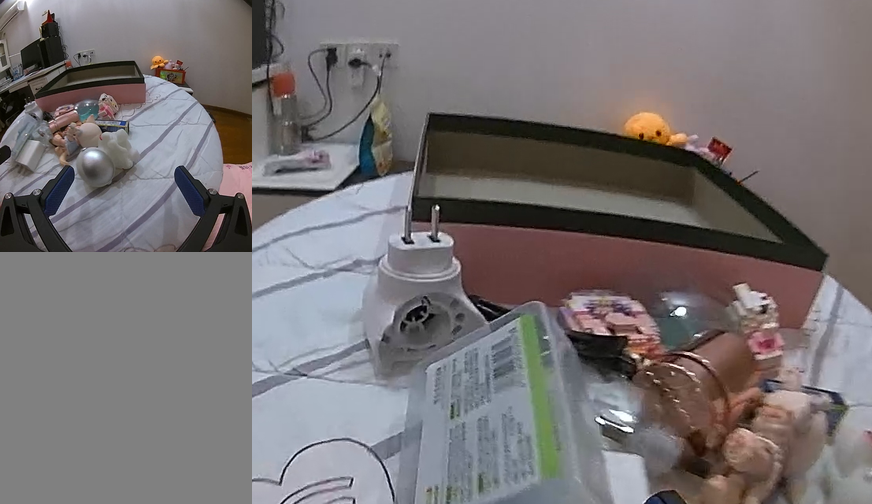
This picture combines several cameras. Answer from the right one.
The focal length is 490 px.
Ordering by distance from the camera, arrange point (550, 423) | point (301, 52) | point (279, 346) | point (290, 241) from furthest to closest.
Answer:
point (301, 52) → point (290, 241) → point (279, 346) → point (550, 423)

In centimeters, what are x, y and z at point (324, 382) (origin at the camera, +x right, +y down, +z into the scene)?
(-9.9, 5.3, 18.0)

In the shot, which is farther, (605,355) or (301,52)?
(301,52)

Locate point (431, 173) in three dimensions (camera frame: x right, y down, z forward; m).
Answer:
(-0.118, -0.076, 0.439)

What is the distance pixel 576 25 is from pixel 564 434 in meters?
1.44

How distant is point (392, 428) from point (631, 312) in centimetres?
13.7

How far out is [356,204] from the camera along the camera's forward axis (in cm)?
35.6

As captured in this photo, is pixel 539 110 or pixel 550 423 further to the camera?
pixel 539 110

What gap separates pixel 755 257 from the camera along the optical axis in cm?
29.4

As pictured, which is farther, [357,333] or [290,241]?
[290,241]

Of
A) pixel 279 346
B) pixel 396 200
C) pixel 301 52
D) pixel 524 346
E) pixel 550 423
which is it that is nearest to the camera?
pixel 550 423

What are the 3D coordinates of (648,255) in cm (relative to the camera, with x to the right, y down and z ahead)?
(4.9, 0.1, 27.5)

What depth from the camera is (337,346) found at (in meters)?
0.20

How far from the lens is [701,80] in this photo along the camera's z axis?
145.4 cm

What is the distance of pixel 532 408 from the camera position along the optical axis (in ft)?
0.43

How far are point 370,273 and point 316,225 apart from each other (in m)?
0.08

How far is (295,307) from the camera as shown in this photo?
0.727 feet

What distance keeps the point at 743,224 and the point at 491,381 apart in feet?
1.08

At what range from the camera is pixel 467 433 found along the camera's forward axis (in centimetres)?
13.4

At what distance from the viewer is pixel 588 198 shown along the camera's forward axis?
44.7 centimetres

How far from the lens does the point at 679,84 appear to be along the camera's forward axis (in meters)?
1.46

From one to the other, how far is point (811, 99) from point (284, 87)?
1680mm

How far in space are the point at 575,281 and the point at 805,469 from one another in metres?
0.16
